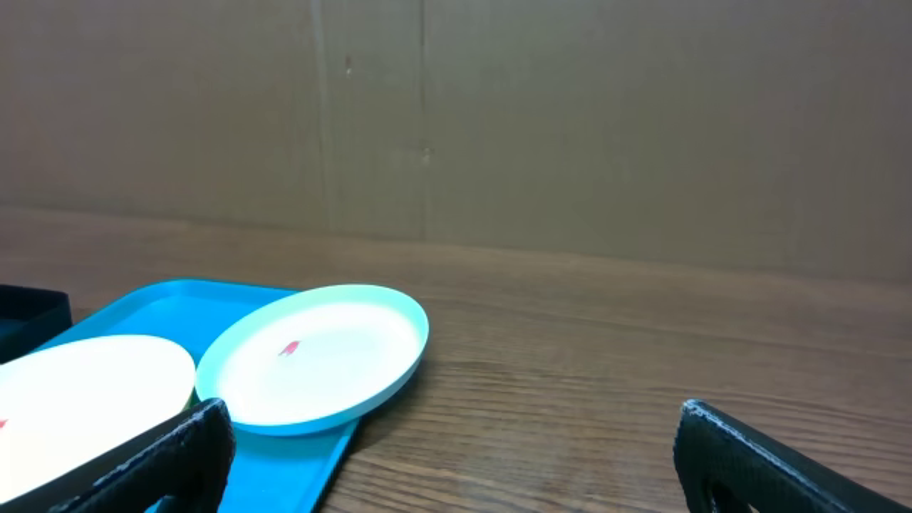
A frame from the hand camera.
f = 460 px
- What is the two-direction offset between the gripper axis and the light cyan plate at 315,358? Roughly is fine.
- Left 12 cm / down 18 cm
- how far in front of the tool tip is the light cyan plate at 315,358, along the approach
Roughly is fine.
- 25 cm
